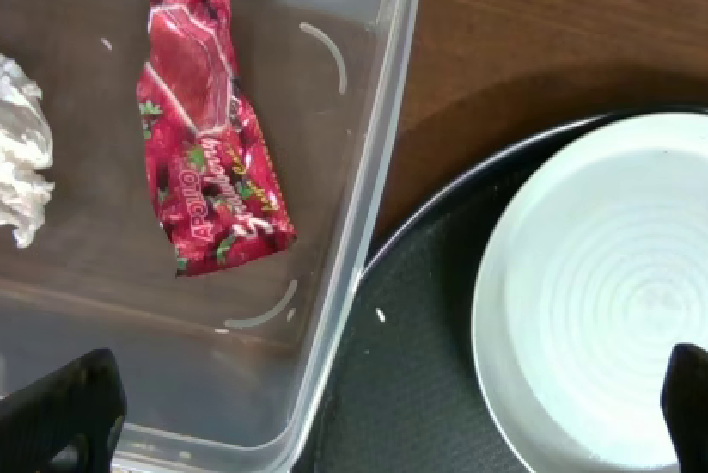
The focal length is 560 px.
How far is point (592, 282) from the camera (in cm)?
26.8
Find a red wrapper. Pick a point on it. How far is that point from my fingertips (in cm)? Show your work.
Where the fingertips would meet: at (392, 377), depth ≈ 9.5 cm
Red wrapper: at (215, 193), depth ≈ 25.1 cm
Ahead = object depth - fingertip depth = 25.1 - 9.5 = 15.6 cm
Right of the fingertips ≈ -8.1 cm
Down from the fingertips ≈ -2.8 cm
Total distance = sqrt(ahead^2 + right^2 + down^2) = sqrt(15.6^2 + (-8.1)^2 + (-2.8)^2) = 17.8 cm
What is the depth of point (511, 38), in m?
0.275
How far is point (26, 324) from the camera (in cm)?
26.0
